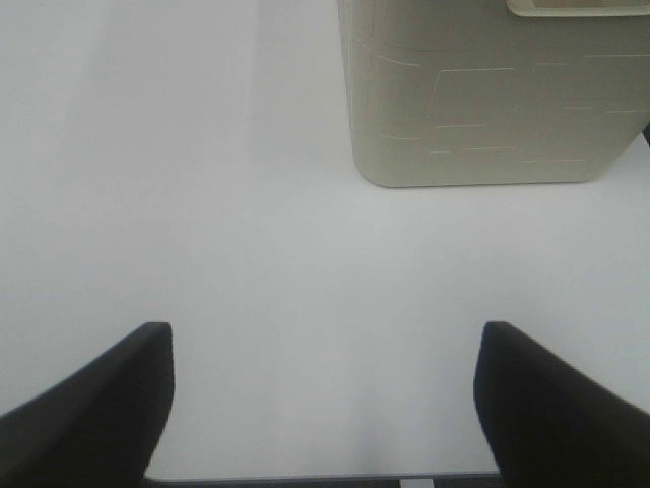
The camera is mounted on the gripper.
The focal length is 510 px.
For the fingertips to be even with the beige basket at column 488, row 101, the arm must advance 23.2 centimeters.
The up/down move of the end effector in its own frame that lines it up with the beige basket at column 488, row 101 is 3.0 centimeters up.
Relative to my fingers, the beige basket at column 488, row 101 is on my right.
